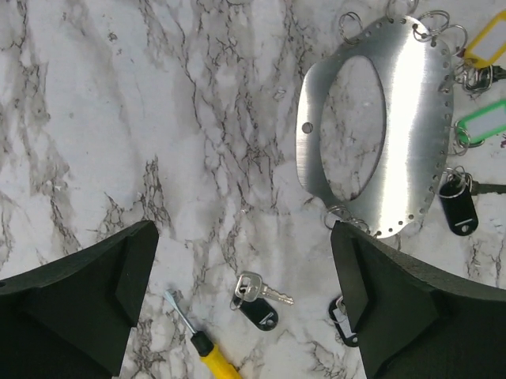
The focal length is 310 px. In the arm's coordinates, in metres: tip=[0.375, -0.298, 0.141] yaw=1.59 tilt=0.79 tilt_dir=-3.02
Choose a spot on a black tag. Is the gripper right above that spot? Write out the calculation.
Black tag: pixel (257, 300)
Where the gripper would land: (261, 203)
Error right in the image ~ -0.004 m
Error up in the image ~ -0.088 m
Image right, in the arm's axes = (cos(yaw), sin(yaw)) = (cos(1.59), sin(1.59)) = (-0.019, 1.000)
Image up, in the arm's axes = (-sin(yaw), cos(yaw)) = (-1.000, -0.019)
Move = error right * image right + error up * image up = -0.004 * (-0.019, 1.000) + (-0.088) * (-1.000, -0.019) = (0.088, -0.002) m
Target = tip + move = (0.375, -0.298) + (0.088, -0.002) = (0.463, -0.300) m
Length of the move = sqrt(0.088**2 + (-0.002)**2) = 0.088 m
Lined up (within 0.02 m)? 0.088 >= 0.02, so no
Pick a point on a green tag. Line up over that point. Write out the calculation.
Green tag: pixel (482, 122)
Where the gripper would land: (261, 203)
Error right in the image ~ 0.174 m
Error up in the image ~ 0.067 m
Image right, in the arm's axes = (cos(yaw), sin(yaw)) = (cos(1.59), sin(1.59)) = (-0.019, 1.000)
Image up, in the arm's axes = (-sin(yaw), cos(yaw)) = (-1.000, -0.019)
Move = error right * image right + error up * image up = 0.174 * (-0.019, 1.000) + 0.067 * (-1.000, -0.019) = (-0.070, 0.173) m
Target = tip + move = (0.375, -0.298) + (-0.070, 0.173) = (0.305, -0.125) m
Length of the move = sqrt((-0.070)**2 + 0.173**2) = 0.187 m
Lined up to begin with (within 0.02 m)? 0.187 >= 0.02, so no
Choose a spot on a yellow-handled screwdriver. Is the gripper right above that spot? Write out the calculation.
Yellow-handled screwdriver: pixel (209, 351)
Where the gripper would land: (261, 203)
Error right in the image ~ -0.045 m
Error up in the image ~ -0.133 m
Image right, in the arm's axes = (cos(yaw), sin(yaw)) = (cos(1.59), sin(1.59)) = (-0.019, 1.000)
Image up, in the arm's axes = (-sin(yaw), cos(yaw)) = (-1.000, -0.019)
Move = error right * image right + error up * image up = -0.045 * (-0.019, 1.000) + (-0.133) * (-1.000, -0.019) = (0.134, -0.042) m
Target = tip + move = (0.375, -0.298) + (0.134, -0.042) = (0.509, -0.340) m
Length of the move = sqrt(0.134**2 + (-0.042)**2) = 0.140 m
Lined up (within 0.02 m)? 0.140 >= 0.02, so no
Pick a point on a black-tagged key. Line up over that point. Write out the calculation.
Black-tagged key: pixel (458, 209)
Where the gripper would land: (261, 203)
Error right in the image ~ 0.162 m
Error up in the image ~ -0.003 m
Image right, in the arm's axes = (cos(yaw), sin(yaw)) = (cos(1.59), sin(1.59)) = (-0.019, 1.000)
Image up, in the arm's axes = (-sin(yaw), cos(yaw)) = (-1.000, -0.019)
Move = error right * image right + error up * image up = 0.162 * (-0.019, 1.000) + (-0.003) * (-1.000, -0.019) = (0.000, 0.162) m
Target = tip + move = (0.375, -0.298) + (0.000, 0.162) = (0.375, -0.136) m
Length of the move = sqrt(0.000**2 + 0.162**2) = 0.162 m
Lined up to begin with (within 0.02 m)? 0.162 >= 0.02, so no
